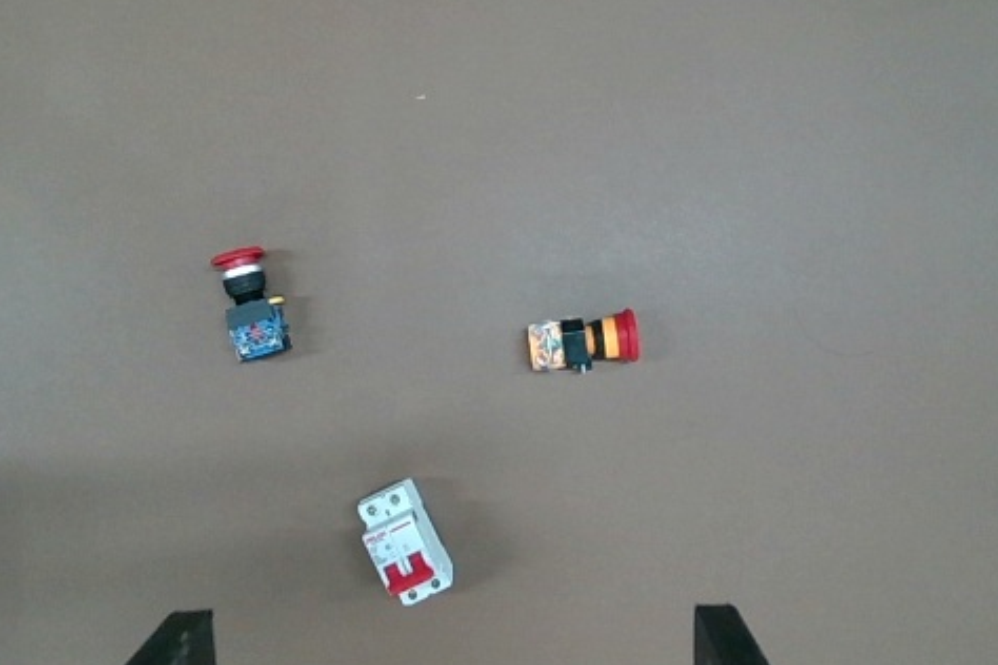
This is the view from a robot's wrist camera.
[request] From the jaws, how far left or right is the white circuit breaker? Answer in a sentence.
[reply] I'd say 2.0 inches left.
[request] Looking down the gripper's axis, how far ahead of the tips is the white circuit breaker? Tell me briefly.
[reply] Estimated 14.1 inches.
